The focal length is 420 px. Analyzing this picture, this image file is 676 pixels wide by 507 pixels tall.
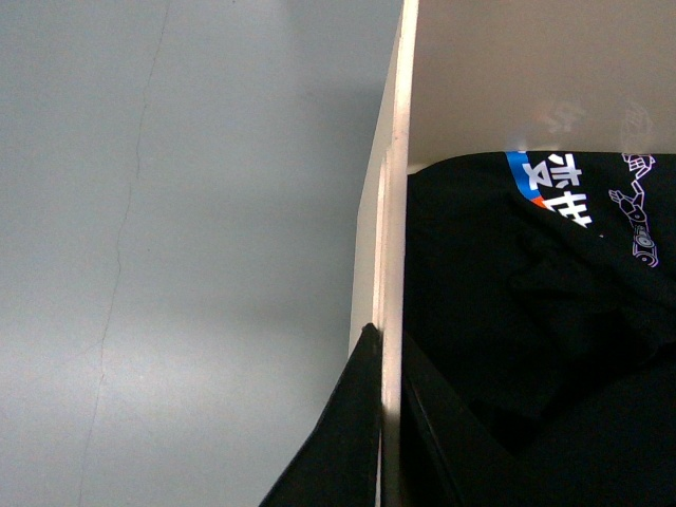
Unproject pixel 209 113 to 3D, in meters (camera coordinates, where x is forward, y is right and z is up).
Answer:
(0.333, -0.102, 0.116)

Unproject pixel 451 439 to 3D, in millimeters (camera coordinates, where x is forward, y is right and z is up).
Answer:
(65, 18, -28)

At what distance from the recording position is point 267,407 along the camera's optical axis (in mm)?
290

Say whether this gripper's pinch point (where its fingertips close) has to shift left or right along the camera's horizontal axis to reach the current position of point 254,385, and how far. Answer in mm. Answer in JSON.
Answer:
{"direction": "left", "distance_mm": 69}

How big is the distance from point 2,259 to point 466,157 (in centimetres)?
34.2

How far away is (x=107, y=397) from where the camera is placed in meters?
0.29

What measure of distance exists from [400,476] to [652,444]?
216mm

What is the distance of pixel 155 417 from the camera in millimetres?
286

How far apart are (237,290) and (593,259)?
238 millimetres

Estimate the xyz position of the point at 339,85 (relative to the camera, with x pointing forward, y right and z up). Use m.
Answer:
(0.340, 0.001, 0.142)

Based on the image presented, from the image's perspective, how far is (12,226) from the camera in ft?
1.02

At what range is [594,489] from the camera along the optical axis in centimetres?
21.4

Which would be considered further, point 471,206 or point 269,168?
point 269,168

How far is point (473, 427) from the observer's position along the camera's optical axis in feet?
0.22

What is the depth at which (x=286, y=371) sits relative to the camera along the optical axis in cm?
29.5

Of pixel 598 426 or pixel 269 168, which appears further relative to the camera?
pixel 269 168

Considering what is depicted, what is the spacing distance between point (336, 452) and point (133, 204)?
0.31 m

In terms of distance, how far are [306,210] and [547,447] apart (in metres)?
0.21

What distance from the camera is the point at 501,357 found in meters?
0.25

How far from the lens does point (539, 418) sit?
0.768 feet

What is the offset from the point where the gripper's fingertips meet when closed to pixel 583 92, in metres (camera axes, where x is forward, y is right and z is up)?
(0.109, 0.114, 0.103)

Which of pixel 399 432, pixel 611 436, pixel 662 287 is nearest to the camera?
pixel 399 432

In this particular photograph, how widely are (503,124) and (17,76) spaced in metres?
0.37

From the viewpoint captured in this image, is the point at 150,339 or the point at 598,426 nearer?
the point at 598,426

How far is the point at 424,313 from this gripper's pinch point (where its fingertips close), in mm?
156

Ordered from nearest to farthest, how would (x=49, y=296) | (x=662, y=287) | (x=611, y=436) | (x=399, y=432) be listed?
(x=399, y=432)
(x=611, y=436)
(x=662, y=287)
(x=49, y=296)

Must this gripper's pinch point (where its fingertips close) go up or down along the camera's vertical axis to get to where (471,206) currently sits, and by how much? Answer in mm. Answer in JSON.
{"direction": "up", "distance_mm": 53}
